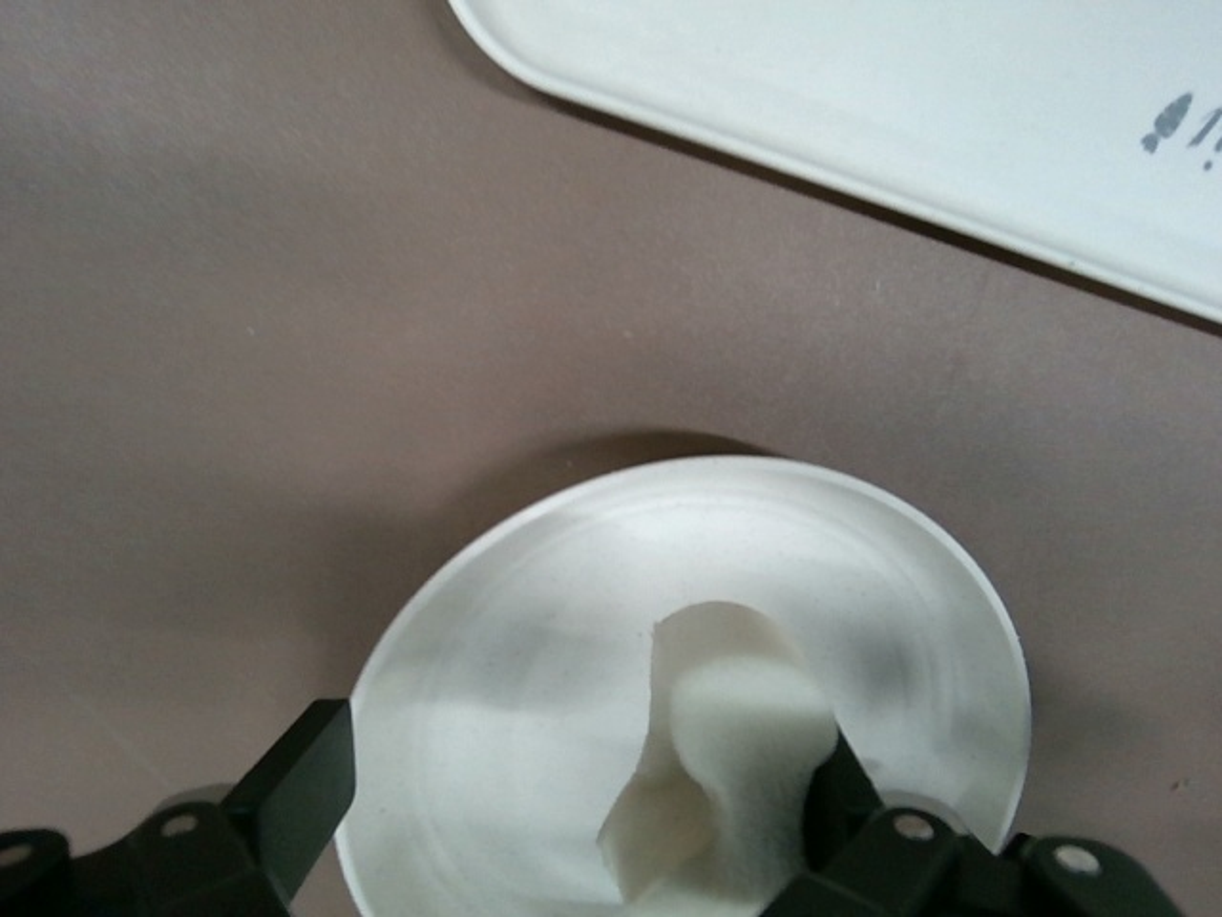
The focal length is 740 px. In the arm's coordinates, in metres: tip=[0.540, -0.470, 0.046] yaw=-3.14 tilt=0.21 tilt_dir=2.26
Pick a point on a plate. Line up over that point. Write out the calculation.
Plate: pixel (535, 612)
Going straight down, the gripper lands at: (560, 669)
Error right in the picture ≈ -0.006 m
Error up in the picture ≈ 0.018 m
Picture right, in the arm's axes = (cos(yaw), sin(yaw)) = (cos(-3.14), sin(-3.14)) = (-1.000, -0.002)
Picture up, in the arm's axes = (-sin(yaw), cos(yaw)) = (0.002, -1.000)
Move = error right * picture right + error up * picture up = -0.006 * (-1.000, -0.002) + 0.018 * (0.002, -1.000) = (0.006, -0.018) m
Goal = tip + move = (0.540, -0.470) + (0.006, -0.018) = (0.546, -0.488) m
Distance to move = sqrt(0.006^2 + (-0.018)^2) = 0.019 m
Lined up already (within 0.02 m)? 0.019 < 0.02, so yes
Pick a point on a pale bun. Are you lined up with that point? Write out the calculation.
Pale bun: pixel (734, 736)
Going straight down, the gripper lands at: (560, 669)
Error right in the picture ≈ 0.028 m
Error up in the picture ≈ 0.020 m (as if seen from straight overhead; perspective puts the point's pixel below the landing spot)
Picture right, in the arm's axes = (cos(yaw), sin(yaw)) = (cos(-3.14), sin(-3.14)) = (-1.000, -0.002)
Picture up, in the arm's axes = (-sin(yaw), cos(yaw)) = (0.002, -1.000)
Move = error right * picture right + error up * picture up = 0.028 * (-1.000, -0.002) + 0.020 * (0.002, -1.000) = (-0.028, -0.020) m
Goal = tip + move = (0.540, -0.470) + (-0.028, -0.020) = (0.512, -0.490) m
Distance to move = sqrt((-0.028)^2 + (-0.020)^2) = 0.034 m
Lined up (within 0.02 m)? 0.034 >= 0.02, so no
